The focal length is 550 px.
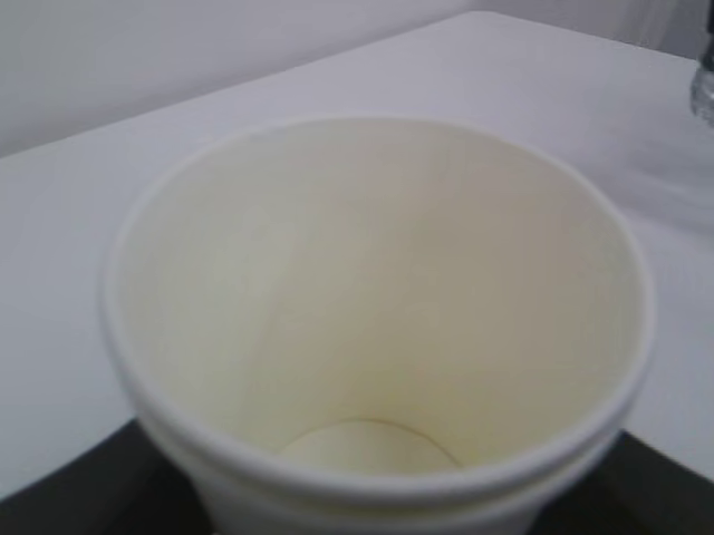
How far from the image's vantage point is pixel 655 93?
0.51 meters

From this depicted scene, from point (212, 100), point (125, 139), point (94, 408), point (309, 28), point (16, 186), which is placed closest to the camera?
point (94, 408)

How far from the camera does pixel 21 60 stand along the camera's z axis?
12.71 inches

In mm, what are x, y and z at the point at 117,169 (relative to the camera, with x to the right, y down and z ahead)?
(-139, -46, 321)

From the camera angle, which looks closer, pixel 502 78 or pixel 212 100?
pixel 212 100

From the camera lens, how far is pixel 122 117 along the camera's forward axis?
0.39 meters

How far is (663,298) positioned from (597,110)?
9.89 inches

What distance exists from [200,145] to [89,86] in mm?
85

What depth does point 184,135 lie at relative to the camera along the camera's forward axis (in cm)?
36.4

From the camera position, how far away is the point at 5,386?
19.8 centimetres

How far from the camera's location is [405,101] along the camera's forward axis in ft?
1.45

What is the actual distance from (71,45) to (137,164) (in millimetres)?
88

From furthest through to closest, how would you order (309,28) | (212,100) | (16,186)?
(309,28) > (212,100) > (16,186)

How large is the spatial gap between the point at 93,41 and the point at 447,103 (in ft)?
0.86

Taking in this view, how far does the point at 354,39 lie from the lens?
0.56 metres

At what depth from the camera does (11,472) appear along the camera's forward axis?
17.2 centimetres

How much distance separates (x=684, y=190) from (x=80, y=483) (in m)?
0.39

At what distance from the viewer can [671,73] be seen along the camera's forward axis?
0.57 m

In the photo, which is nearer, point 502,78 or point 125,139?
point 125,139

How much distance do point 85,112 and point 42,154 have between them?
5.5 cm

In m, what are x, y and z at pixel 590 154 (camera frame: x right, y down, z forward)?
(0.167, -0.068, 0.395)

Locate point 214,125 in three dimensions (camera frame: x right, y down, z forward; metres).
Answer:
(-0.098, -0.086, 0.380)

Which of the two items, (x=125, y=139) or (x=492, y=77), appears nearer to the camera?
(x=125, y=139)
